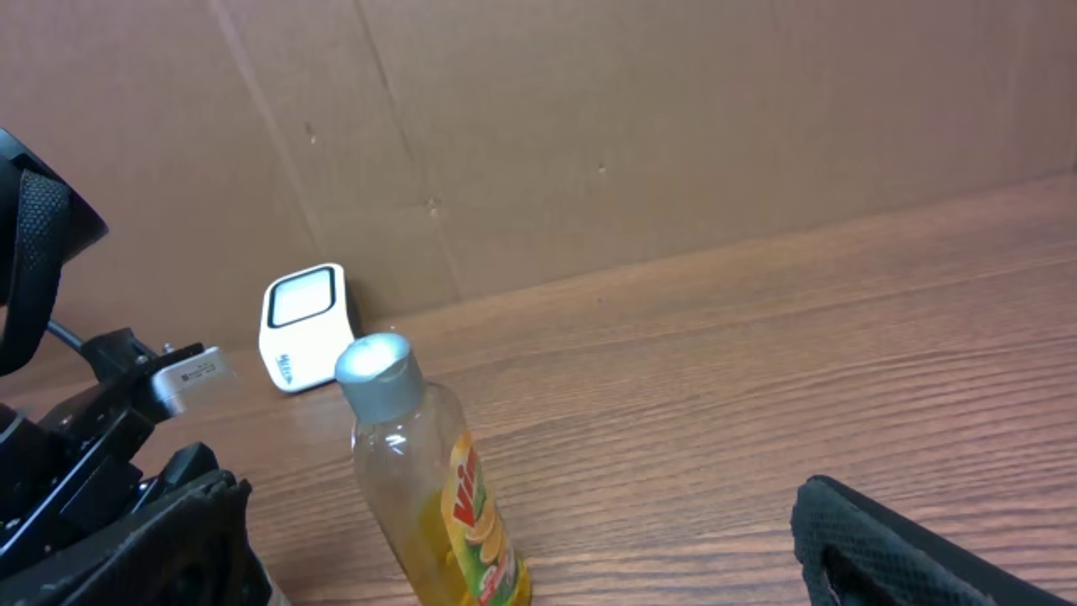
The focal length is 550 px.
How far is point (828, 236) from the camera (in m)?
0.565
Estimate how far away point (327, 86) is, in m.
0.559
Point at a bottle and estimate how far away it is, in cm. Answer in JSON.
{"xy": [431, 504], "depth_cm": 22.3}
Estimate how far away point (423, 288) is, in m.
0.660
